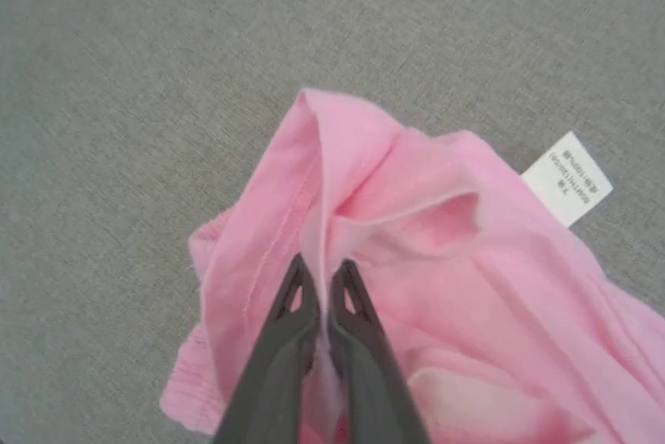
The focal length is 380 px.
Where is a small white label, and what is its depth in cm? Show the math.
Location: (567, 177)
Edges: (545, 151), (592, 208)
Size in the image = sqrt((592 - 545)**2 + (208 - 151)**2) = 74 px
True size ~ 2.8 cm
Depth = focal length * true size / size in the image = 380 * 2.8 / 74 = 14.4 cm
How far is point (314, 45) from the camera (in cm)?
18.4
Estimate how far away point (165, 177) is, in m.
0.186
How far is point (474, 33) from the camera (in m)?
0.170
